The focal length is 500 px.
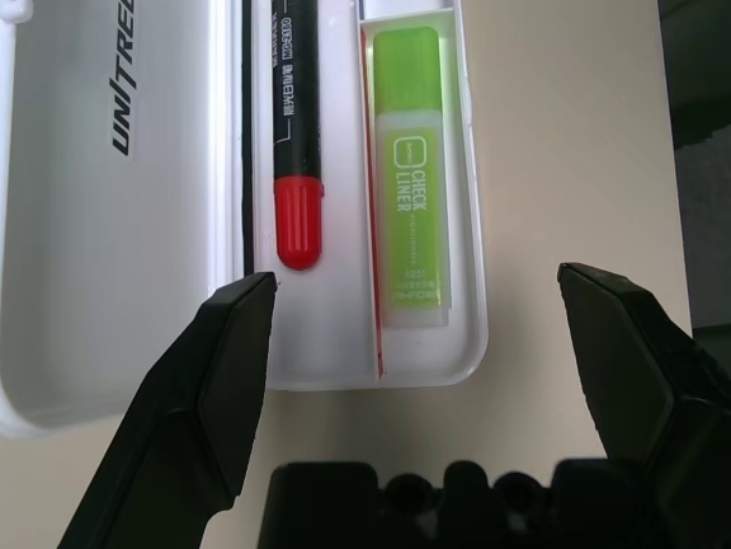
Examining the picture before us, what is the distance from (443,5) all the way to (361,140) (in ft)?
0.212

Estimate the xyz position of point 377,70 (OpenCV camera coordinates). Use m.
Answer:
(0.005, -0.076, 0.185)

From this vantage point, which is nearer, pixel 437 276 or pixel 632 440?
pixel 632 440

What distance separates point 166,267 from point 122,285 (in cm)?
2.0

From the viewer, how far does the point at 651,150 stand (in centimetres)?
17.5

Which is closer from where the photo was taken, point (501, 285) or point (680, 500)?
point (680, 500)

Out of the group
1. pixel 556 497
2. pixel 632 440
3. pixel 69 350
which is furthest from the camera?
pixel 69 350

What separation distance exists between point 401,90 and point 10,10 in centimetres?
11.5

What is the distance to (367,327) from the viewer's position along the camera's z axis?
0.178 metres

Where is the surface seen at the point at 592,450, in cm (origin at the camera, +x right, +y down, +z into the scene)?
(7.5, 5.8, 16.3)

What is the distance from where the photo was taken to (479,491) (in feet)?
0.203

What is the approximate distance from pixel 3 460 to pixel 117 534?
171mm

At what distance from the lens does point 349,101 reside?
192 millimetres

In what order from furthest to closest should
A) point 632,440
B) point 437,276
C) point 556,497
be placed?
point 437,276 → point 632,440 → point 556,497

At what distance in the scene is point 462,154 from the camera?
0.183 meters

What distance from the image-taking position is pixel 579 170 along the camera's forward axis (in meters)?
0.178

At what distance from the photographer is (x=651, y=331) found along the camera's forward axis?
8.3 centimetres

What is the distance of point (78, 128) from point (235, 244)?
0.068 meters

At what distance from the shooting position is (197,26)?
18.0cm

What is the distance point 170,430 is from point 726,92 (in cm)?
38.8

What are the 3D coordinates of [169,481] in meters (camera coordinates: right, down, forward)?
(-0.030, 0.031, 0.076)

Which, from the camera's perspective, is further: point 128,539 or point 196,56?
point 196,56

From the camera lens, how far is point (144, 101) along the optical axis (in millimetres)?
153
